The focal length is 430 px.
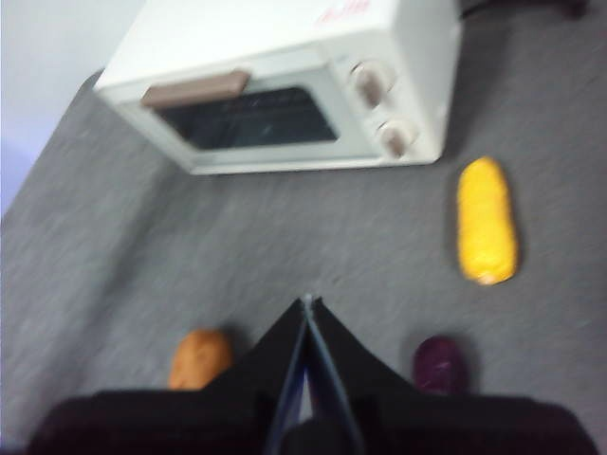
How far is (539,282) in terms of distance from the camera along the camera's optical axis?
1.240 feet

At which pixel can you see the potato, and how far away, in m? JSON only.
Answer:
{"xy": [200, 357], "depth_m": 0.433}

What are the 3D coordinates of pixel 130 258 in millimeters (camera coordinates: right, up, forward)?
(-268, -48, 637)

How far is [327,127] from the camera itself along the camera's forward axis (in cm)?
45.1

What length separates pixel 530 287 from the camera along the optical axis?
379 millimetres

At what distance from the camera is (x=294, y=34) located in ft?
1.192

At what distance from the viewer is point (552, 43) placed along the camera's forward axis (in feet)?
1.633

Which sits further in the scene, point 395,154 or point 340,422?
point 395,154

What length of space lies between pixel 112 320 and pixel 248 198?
0.821ft

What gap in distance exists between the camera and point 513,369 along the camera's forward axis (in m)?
0.355

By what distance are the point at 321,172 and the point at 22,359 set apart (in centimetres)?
52.1

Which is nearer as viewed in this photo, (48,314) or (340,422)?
(340,422)

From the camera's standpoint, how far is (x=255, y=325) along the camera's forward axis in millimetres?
485

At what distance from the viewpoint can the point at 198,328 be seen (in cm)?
51.9

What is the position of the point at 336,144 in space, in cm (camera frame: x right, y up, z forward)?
(2.8, 9.1, 47.7)

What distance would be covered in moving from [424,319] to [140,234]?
450mm

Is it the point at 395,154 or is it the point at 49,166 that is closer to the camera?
the point at 395,154

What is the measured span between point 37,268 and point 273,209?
45.9cm
